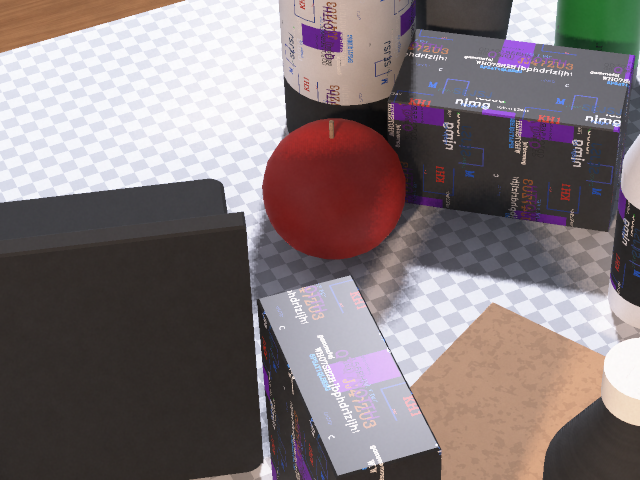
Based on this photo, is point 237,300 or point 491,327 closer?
point 237,300

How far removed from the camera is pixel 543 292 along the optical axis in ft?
2.76

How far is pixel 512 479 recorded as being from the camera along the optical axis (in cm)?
72.1

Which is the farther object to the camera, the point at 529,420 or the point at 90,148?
the point at 90,148

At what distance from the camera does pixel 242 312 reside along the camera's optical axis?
645 mm

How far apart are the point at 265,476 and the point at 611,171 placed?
0.810 feet

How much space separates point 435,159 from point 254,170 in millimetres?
113

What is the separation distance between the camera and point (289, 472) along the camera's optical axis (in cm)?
63.9

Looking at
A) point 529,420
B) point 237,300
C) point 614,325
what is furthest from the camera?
point 614,325

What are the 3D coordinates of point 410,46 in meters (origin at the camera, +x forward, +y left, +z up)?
(0.889, -0.050, 0.106)

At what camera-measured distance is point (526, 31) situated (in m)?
1.02

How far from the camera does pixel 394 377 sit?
0.58 metres

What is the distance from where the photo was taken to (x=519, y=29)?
1.02 meters

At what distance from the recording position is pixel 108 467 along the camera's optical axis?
0.73 m

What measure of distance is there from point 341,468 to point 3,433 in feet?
0.67

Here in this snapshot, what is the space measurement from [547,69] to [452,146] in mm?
67

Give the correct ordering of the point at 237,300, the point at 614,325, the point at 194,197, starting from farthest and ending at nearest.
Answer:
the point at 194,197 > the point at 614,325 > the point at 237,300

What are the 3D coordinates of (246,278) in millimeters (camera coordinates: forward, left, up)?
(625, 28, -15)

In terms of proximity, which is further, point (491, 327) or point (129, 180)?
point (129, 180)

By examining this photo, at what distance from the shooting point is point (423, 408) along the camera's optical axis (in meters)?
0.75

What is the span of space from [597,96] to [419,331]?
157 mm

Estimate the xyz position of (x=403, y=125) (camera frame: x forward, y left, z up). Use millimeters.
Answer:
(861, -45, 61)

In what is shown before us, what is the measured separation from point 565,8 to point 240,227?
39.6cm
